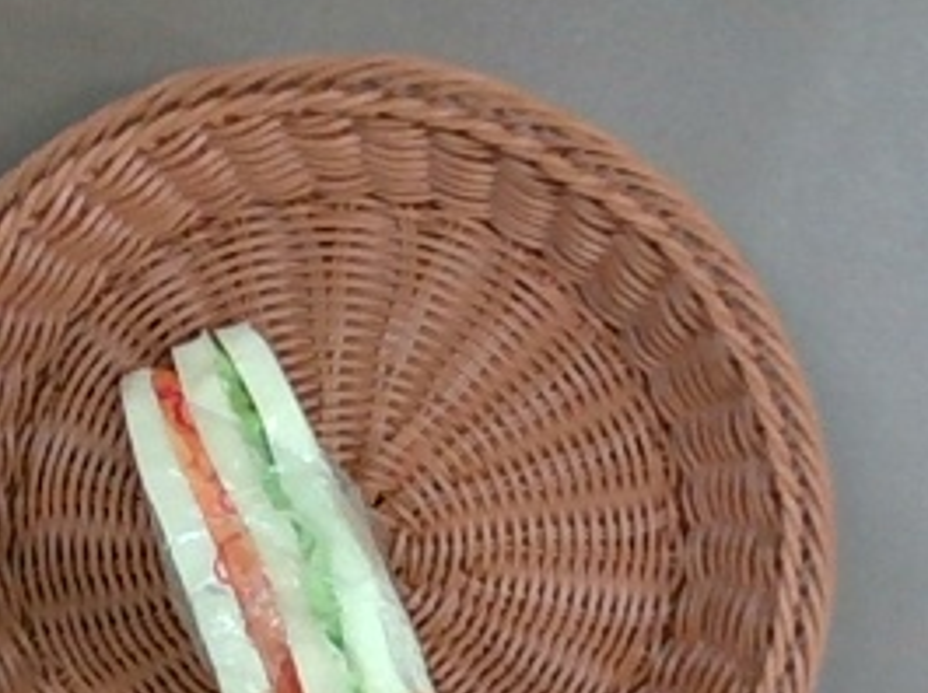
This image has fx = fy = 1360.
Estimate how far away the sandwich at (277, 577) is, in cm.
36.8
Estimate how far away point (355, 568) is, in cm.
36.8
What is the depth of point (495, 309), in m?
0.424
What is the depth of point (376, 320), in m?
0.426
